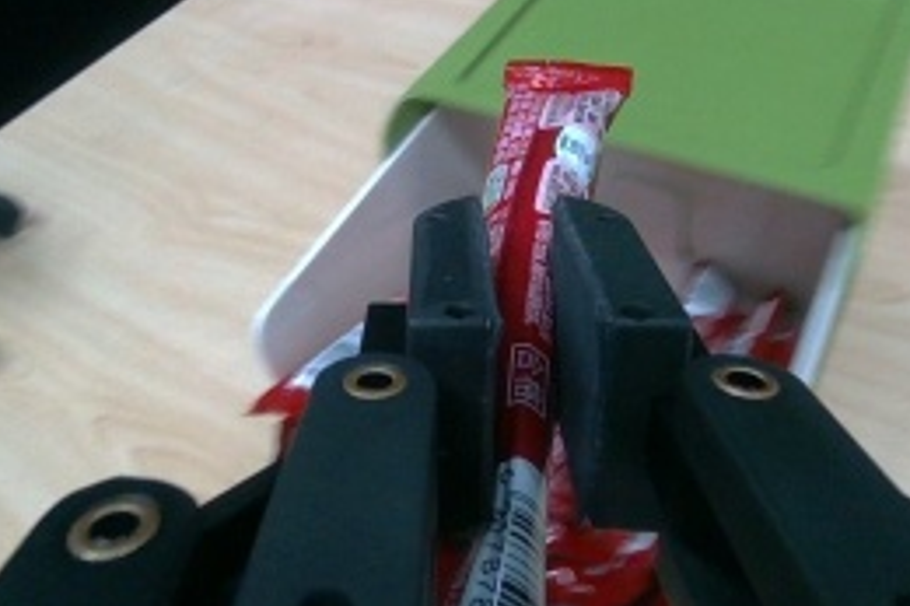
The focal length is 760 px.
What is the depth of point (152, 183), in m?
0.444
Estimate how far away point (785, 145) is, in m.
0.207
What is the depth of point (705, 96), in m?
0.228
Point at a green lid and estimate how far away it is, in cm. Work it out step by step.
Pixel: (768, 43)
Endpoints: (468, 33), (897, 97)
Size in pixels = √((897 − 468)² + (97 − 33)²) = 434 px
Actual size ≈ 13.4 cm
Depth = focal length × actual size / size in pixels = 760 × 13.4 / 434 = 23.5 cm
